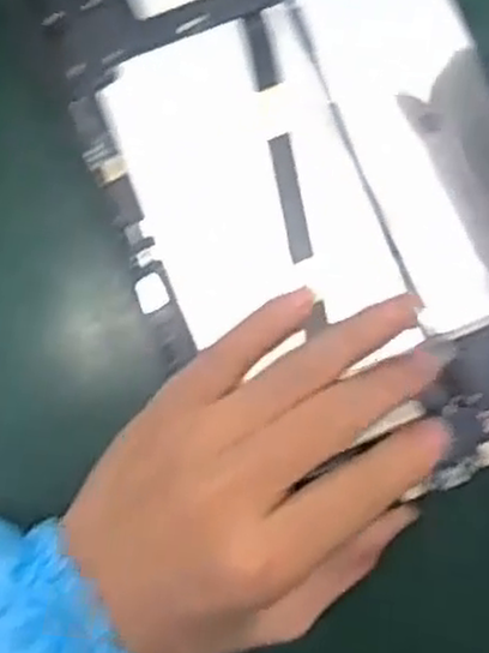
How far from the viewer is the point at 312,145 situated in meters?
0.313

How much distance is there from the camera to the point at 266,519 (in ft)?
0.836

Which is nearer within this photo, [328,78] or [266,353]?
[266,353]

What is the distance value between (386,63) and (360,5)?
2.4cm

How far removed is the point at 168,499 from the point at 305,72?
0.158 meters

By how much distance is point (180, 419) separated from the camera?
280 mm

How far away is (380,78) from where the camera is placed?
311 millimetres

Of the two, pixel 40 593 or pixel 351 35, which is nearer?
pixel 40 593

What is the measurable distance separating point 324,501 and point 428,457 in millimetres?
39

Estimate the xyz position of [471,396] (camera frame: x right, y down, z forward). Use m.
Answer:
(0.078, 0.023, 0.307)

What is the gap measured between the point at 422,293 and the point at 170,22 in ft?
0.436

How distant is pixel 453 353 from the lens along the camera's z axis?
306 millimetres

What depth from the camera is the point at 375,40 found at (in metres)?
0.310

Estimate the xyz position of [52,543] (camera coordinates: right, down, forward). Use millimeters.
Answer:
(-63, 70, 292)

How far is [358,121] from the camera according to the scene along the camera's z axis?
0.312 meters

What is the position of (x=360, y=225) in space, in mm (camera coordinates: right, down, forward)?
(42, -37, 313)

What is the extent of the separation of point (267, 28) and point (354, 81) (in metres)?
0.037

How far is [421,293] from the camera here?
1.011 feet

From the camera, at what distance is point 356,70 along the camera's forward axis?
31.1 cm

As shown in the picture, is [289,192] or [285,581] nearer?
[285,581]
